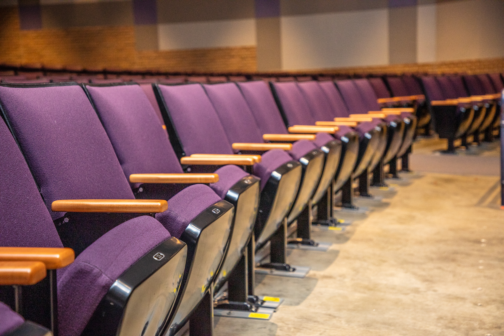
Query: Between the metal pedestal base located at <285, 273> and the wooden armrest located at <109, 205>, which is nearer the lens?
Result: the wooden armrest
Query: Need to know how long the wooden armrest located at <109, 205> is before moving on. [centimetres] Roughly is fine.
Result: 33 cm
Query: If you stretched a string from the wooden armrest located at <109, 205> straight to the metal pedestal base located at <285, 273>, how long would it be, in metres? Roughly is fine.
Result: 1.49 m
